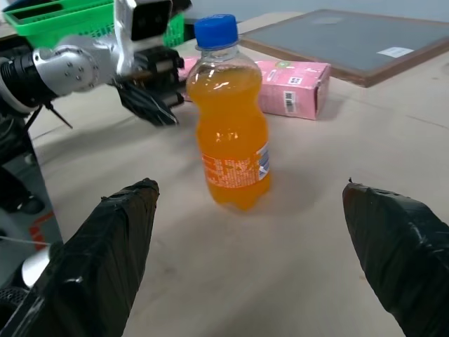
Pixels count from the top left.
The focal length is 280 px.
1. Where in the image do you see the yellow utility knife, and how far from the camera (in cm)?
Not in the image.
2. Give the pixel coordinates of the bottle.
[230, 140]
